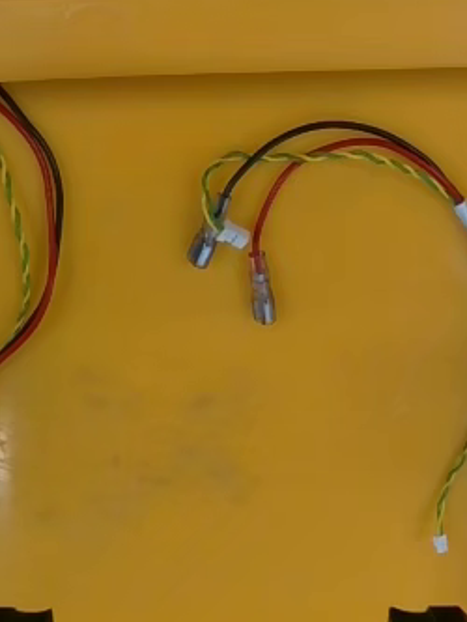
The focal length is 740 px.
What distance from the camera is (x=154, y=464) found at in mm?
255

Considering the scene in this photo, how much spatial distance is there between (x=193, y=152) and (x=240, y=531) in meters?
0.139

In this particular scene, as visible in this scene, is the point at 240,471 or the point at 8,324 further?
the point at 240,471

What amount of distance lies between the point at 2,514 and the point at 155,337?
92 millimetres

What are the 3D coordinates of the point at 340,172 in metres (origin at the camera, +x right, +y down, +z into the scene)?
(0.031, -0.040, 0.209)

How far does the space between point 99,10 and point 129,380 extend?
13.4 centimetres

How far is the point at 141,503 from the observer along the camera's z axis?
0.262 metres

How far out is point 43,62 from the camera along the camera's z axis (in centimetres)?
13.3

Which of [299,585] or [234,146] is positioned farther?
[299,585]

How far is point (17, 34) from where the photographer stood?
13.1 centimetres

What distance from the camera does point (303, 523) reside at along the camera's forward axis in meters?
0.267

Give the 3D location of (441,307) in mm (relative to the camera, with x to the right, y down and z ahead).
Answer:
(64, -1, 229)

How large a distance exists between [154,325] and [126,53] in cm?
11.1

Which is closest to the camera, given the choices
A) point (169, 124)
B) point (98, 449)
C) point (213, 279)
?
point (169, 124)

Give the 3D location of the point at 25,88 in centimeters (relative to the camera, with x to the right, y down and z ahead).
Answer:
(-5.7, -6.1, 19.8)

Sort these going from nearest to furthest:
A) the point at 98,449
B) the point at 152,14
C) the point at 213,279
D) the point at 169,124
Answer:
the point at 152,14 → the point at 169,124 → the point at 213,279 → the point at 98,449

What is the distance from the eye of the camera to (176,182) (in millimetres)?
210

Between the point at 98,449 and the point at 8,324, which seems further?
the point at 98,449

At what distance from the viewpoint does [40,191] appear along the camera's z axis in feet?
0.690

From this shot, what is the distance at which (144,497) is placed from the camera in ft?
0.857

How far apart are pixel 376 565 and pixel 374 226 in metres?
0.133

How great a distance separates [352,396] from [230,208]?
0.076 meters

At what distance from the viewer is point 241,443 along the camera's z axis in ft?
0.823
